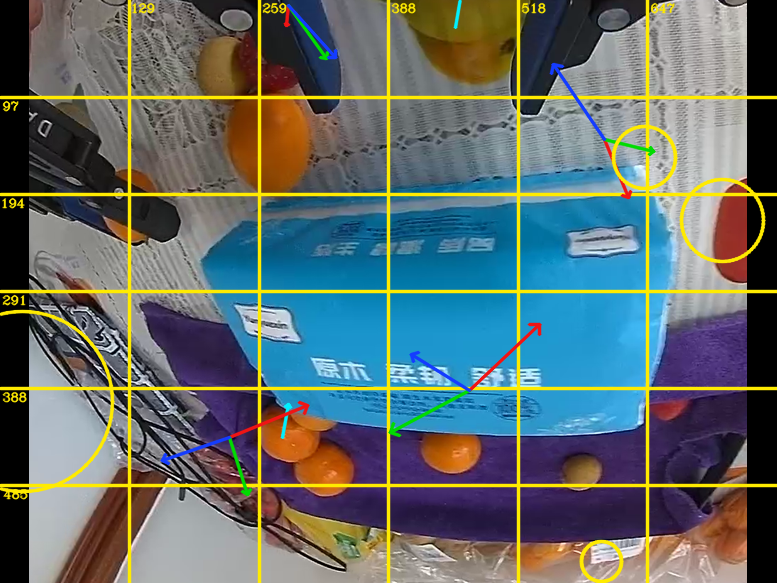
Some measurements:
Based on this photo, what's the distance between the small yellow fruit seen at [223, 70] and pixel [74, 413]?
25.1 in
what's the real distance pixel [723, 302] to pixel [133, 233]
11.2 in
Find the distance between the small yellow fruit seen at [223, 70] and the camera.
5.4 in
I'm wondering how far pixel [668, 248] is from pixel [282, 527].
17.6 in
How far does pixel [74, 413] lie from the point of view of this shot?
20.6 in
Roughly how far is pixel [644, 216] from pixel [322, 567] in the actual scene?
20.7 in
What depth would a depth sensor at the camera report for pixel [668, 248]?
3.7 in
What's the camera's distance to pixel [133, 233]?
7.6 in
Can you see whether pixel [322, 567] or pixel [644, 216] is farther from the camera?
pixel [322, 567]
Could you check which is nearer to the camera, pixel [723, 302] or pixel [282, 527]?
pixel [723, 302]
